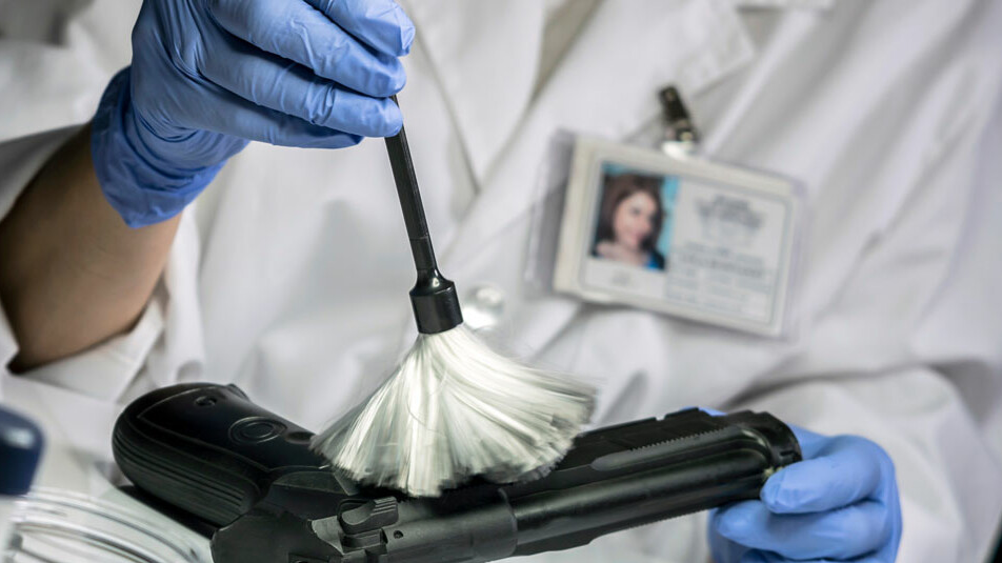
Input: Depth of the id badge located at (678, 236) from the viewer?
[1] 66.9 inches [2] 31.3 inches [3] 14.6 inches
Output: 2
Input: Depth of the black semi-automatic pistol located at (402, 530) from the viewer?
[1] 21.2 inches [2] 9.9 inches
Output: 1
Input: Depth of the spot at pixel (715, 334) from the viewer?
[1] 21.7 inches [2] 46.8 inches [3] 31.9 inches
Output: 3
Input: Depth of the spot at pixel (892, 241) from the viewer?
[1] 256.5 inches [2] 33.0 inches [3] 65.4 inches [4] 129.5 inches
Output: 2
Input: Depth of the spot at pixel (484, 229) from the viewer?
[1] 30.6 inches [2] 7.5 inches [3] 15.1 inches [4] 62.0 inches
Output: 1
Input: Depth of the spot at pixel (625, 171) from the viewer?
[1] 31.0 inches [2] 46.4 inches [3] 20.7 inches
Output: 1
